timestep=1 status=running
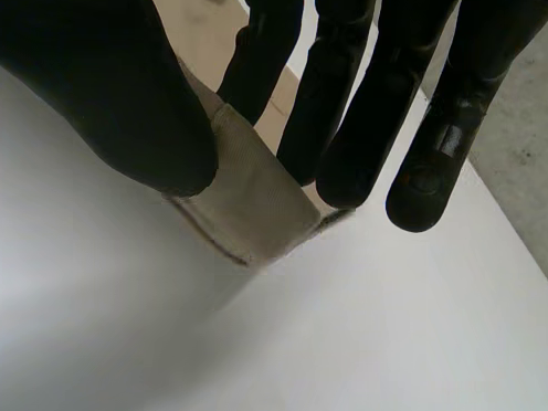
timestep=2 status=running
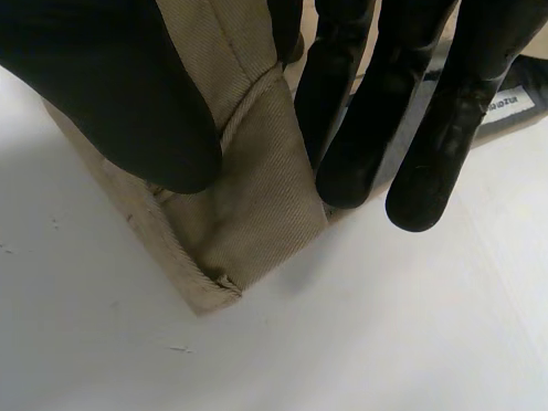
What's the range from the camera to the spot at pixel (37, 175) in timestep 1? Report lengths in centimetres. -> 27.3
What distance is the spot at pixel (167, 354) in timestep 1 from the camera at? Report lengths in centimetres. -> 26.4
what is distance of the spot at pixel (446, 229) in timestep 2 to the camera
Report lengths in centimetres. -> 21.8
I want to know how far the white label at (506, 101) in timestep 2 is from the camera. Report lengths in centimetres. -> 25.9
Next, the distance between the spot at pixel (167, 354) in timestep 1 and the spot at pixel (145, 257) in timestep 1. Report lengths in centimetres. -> 6.4
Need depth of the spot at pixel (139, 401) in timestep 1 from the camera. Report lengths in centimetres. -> 24.2
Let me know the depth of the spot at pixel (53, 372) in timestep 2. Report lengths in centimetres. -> 12.5
